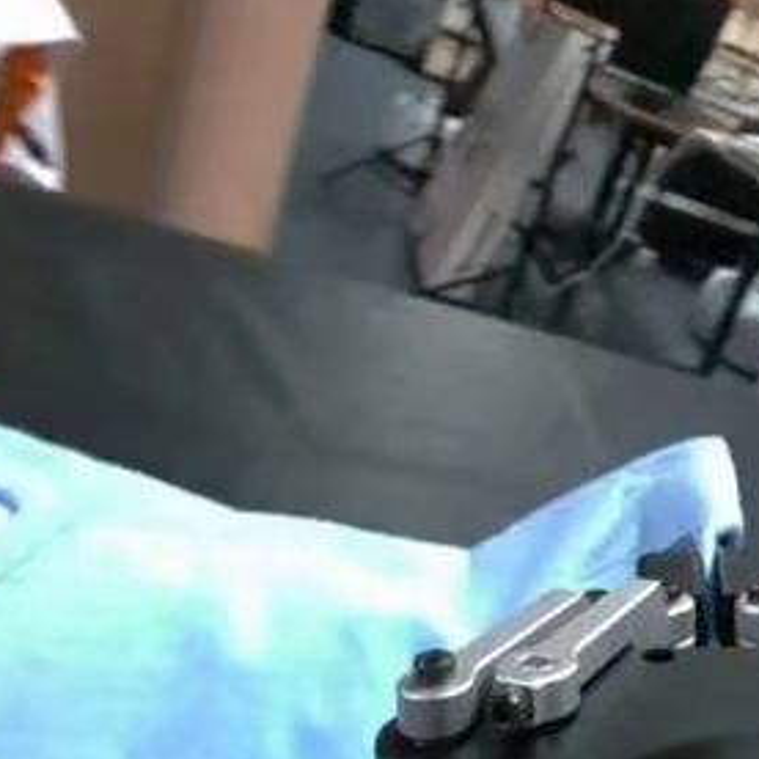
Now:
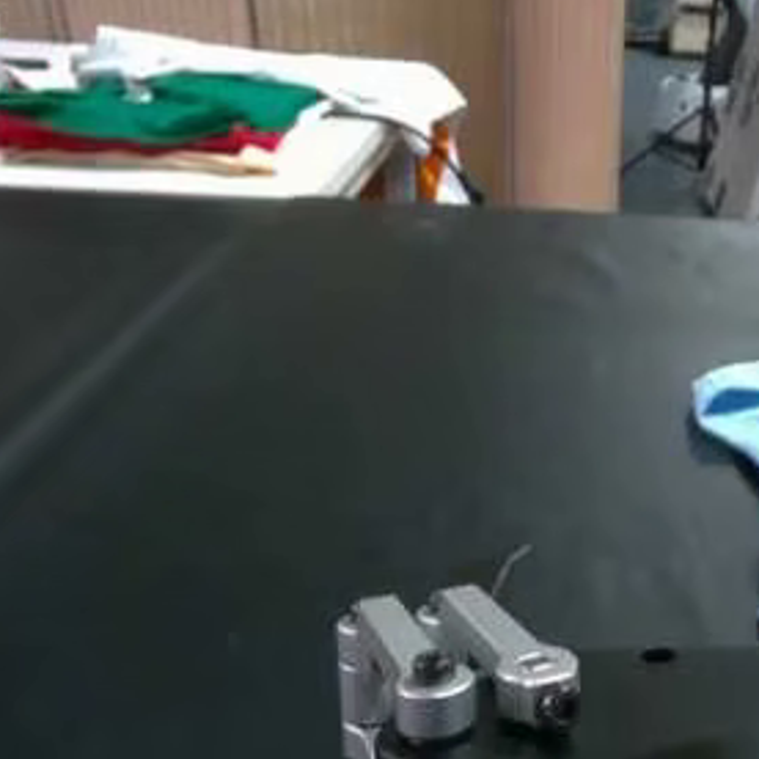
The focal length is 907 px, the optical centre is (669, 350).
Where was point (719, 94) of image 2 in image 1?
[452, 126]
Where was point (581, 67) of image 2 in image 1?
[268, 48]
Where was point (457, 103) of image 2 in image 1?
[65, 33]
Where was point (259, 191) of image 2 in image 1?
out of view
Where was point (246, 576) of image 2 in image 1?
out of view
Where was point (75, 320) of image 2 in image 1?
out of view
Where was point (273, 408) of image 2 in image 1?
out of view
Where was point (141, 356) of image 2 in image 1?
out of view
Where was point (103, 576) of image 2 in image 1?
out of view
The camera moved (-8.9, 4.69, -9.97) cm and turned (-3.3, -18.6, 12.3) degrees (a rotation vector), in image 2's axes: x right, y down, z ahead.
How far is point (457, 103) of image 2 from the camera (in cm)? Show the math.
Same point in image 1: (65, 33)
Lens distortion: too large to triangulate
Depth ≈ 119.9 cm
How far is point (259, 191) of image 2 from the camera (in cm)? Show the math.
Same point in image 1: out of view, so can't triangulate
Depth ≈ 69.5 cm
